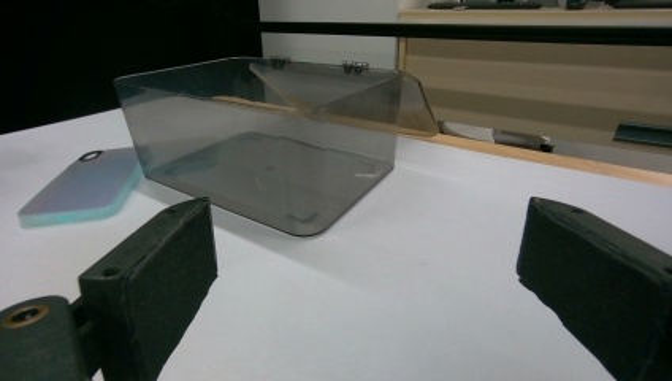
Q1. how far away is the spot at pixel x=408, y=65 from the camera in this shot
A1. 144.4 cm

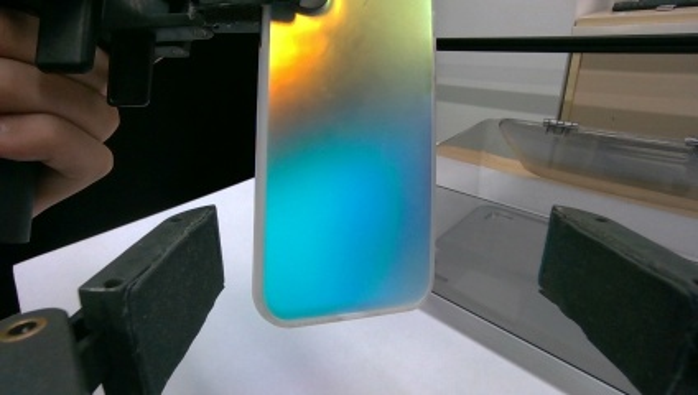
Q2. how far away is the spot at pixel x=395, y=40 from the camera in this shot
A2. 14.5 cm

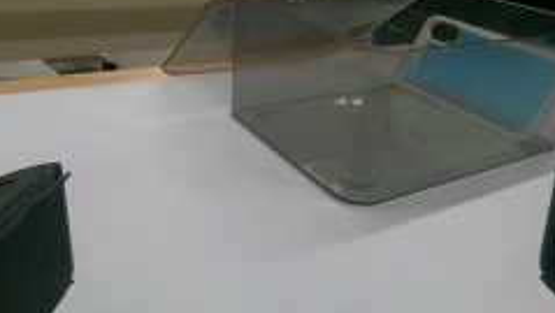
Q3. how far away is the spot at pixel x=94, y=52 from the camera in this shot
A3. 146.5 cm

